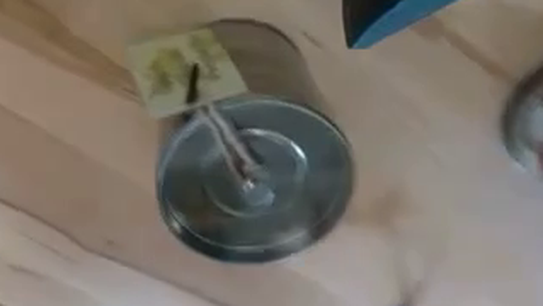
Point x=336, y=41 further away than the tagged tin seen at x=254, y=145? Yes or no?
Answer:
yes
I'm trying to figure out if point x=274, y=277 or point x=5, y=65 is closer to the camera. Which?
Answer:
point x=5, y=65
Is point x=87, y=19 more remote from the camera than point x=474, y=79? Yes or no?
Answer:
no
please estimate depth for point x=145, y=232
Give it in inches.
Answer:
~12.7 inches
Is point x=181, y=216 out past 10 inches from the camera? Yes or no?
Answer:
no
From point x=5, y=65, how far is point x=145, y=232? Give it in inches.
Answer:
~4.9 inches
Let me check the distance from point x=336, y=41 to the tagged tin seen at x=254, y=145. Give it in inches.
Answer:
~3.9 inches
